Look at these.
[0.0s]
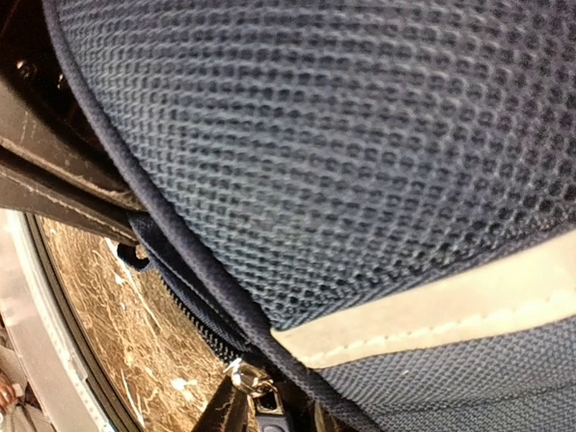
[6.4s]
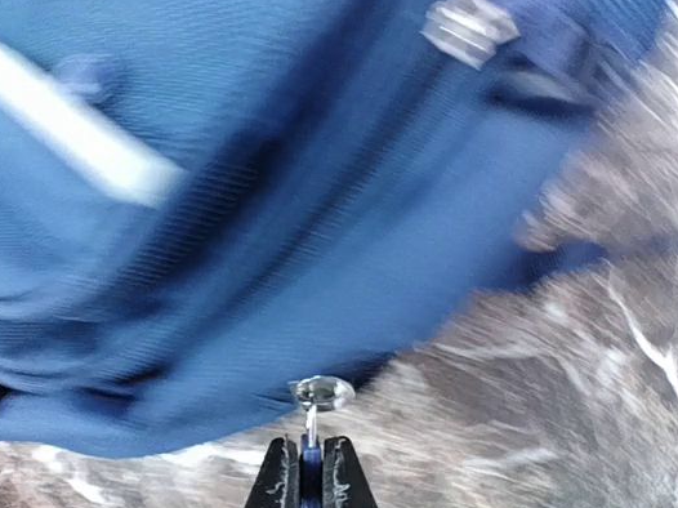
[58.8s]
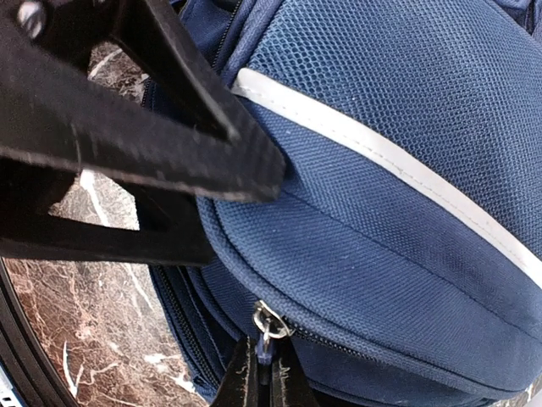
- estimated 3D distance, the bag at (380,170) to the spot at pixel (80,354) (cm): 23.3
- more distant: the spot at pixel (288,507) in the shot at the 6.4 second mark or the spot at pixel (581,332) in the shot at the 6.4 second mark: spot at pixel (581,332) in the shot at the 6.4 second mark
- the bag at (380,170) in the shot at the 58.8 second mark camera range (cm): 7.5
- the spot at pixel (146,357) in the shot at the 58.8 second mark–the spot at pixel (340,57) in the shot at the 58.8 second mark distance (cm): 20.7
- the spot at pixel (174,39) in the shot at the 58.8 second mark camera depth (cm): 6.0
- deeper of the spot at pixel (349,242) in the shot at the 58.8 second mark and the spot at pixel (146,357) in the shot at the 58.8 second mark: spot at pixel (146,357) in the shot at the 58.8 second mark
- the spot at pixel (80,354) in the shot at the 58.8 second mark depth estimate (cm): 17.1
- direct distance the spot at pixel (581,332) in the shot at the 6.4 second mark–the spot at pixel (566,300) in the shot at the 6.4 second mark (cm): 1.8
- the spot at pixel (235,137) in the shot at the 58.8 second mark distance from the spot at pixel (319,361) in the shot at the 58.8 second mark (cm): 8.0
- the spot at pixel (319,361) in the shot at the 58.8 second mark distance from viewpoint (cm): 9.2
